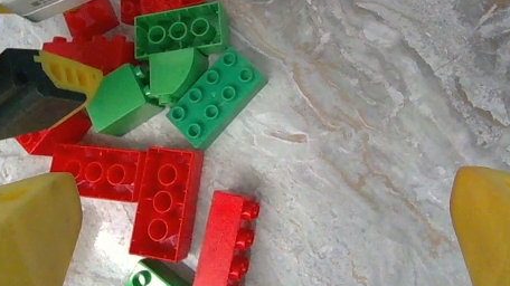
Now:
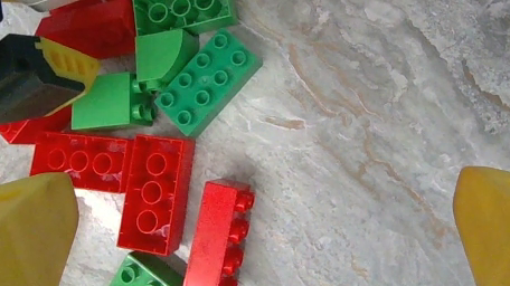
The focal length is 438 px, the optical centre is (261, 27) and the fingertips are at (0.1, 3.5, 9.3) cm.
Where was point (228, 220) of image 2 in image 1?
[235, 227]
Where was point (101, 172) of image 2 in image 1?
[114, 182]
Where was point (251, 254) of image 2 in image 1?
[256, 262]
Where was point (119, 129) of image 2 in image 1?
[131, 141]
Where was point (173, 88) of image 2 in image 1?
[184, 103]
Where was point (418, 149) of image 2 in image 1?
[415, 161]
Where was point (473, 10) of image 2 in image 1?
[465, 31]
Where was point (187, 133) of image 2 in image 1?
[196, 145]
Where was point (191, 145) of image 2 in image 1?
[200, 157]
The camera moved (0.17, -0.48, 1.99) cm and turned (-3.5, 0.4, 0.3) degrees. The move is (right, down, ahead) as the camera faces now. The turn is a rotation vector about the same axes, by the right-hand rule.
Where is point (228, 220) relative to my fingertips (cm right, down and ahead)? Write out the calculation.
In image 1: (235, 227)
Lens distortion: small
With the camera's turn undone = (235, 227) rotated by (3.5, -0.4, -0.3) degrees = (234, 196)
Parallax in y = 196 − 220 = -24 px
Pixels from centre = 196 − 27 = 169 px
Depth = (focal length × move down − pixels from centre × move ahead) ÷ parallax = (438 × (-0.48) − 169 × 1.99) ÷ (-24) = (-210.24 − 336.31) ÷ (-24) = -546.55 ÷ (-24) = 22.8 cm
Right of the camera = (x − centre x) × depth ÷ focal length = (228 − 261) × 22.8 ÷ 438 = -1.7 cm
Down from the camera = (y − centre y) × depth ÷ focal length = (220 − 27) × 22.8 ÷ 438 = 10.0 cm
Offset = (right, down, depth) − fingertips = (-1.7, 10.0, 22.8) − (0.1, 3.5, 9.3) = (-1.8, 6.5, 13.5) cm
Between the fingers? no
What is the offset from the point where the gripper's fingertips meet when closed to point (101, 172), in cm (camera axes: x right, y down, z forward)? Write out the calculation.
In image 1: (114, 182)
Lens distortion: small
With the camera's turn undone = (114, 182) rotated by (3.5, -0.4, -0.3) degrees = (114, 154)
Parallax in y = 154 − 172 = -18 px
Pixels from centre = 154 − 27 = 127 px
Depth = (focal length × move down − pixels from centre × move ahead) ÷ parallax = (438 × (-0.48) − 127 × 1.99) ÷ (-18) = (-210.24 − 252.73) ÷ (-18) = -462.97 ÷ (-18) = 25.7 cm
Right of the camera = (x − centre x) × depth ÷ focal length = (101 − 261) × 25.7 ÷ 438 = -9.4 cm
Down from the camera = (y − centre y) × depth ÷ focal length = (172 − 27) × 25.7 ÷ 438 = 8.5 cm
Offset = (right, down, depth) − fingertips = (-9.4, 8.5, 25.7) − (0.1, 3.5, 9.3) = (-9.5, 5.0, 16.4) cm
Between the fingers? no
